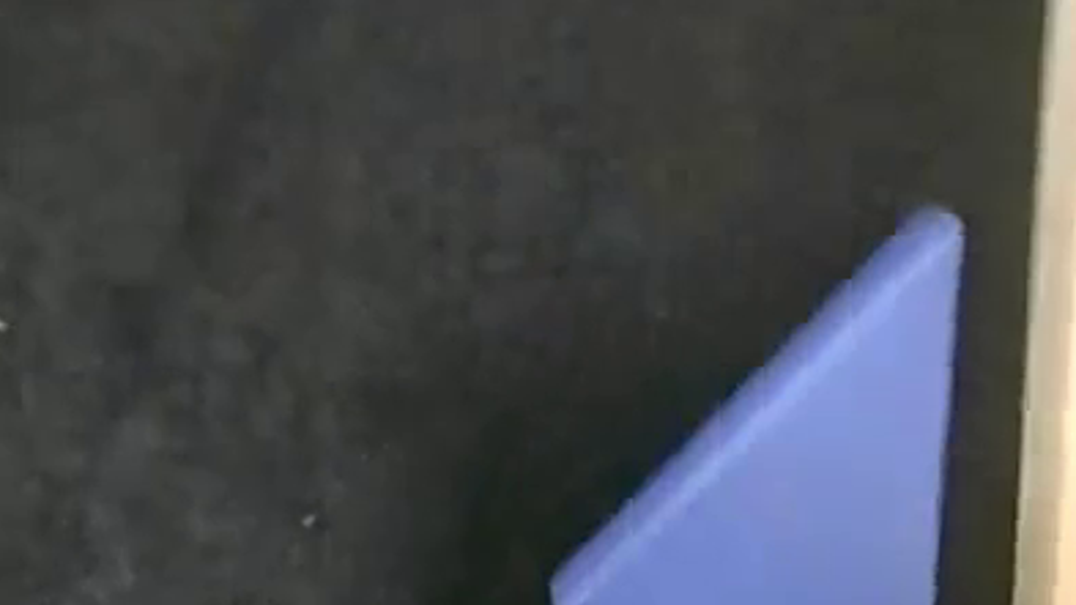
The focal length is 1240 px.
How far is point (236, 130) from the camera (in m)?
0.107
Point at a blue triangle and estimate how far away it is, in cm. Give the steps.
Pixel: (759, 587)
Endpoints: (599, 534), (934, 559)
Size in pixels = sqrt((934 - 599)^2 + (559 - 534)^2) = 336 px
Physical size ≈ 3.0 cm
Distance from the camera = focal length * physical size / size in pixels = 1240 * 3.0 / 336 = 11.1 cm
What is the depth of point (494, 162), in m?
0.108
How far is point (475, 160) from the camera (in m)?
0.108
